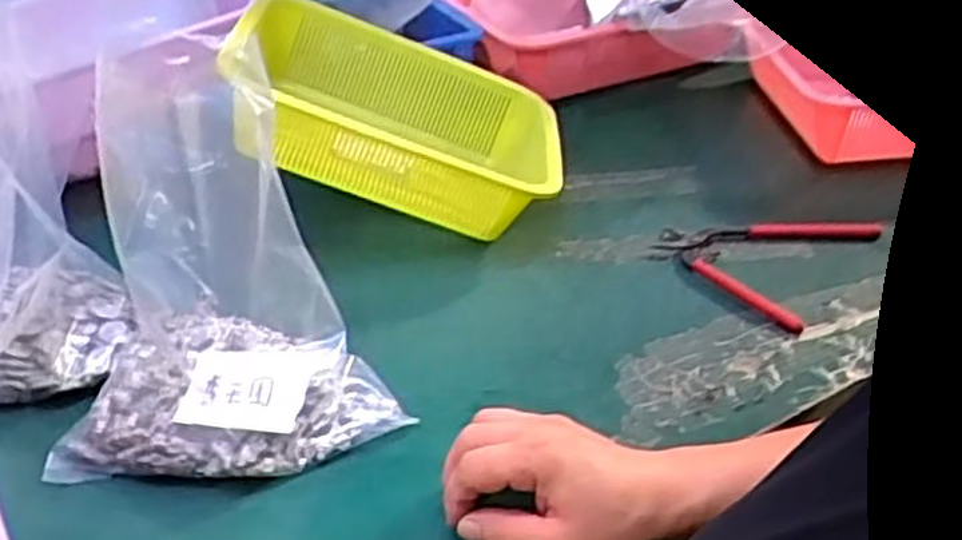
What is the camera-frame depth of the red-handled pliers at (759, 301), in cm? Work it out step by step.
Edge pixels: (659, 236), (879, 236)
True size across the line of sight ~ 17.1 cm
Apparent size = 879 - 659 = 220 px
Focal length ~ 940 px
Depth = focal length * true size / apparent size = 940 * 17.1 / 220 = 73.1 cm
